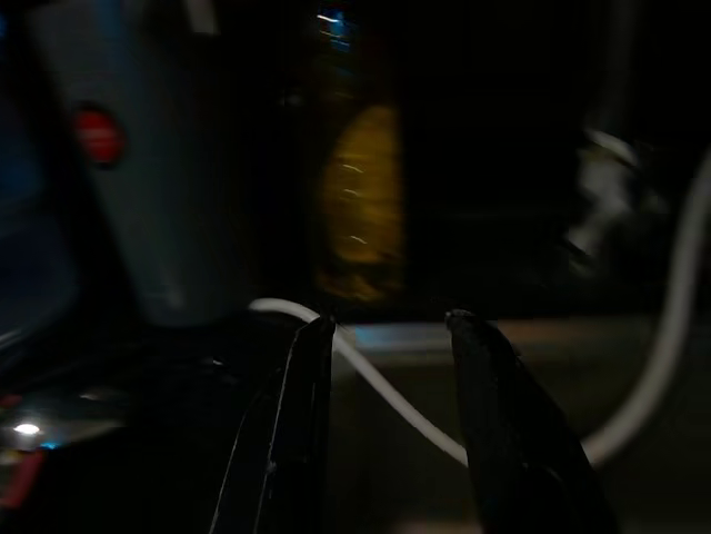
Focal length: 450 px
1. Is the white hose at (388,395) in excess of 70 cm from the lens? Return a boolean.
false
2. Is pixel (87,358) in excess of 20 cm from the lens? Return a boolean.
true
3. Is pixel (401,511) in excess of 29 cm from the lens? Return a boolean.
true
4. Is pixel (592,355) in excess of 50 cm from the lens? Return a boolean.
false
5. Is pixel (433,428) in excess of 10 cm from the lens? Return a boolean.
true
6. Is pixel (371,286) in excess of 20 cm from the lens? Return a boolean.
true
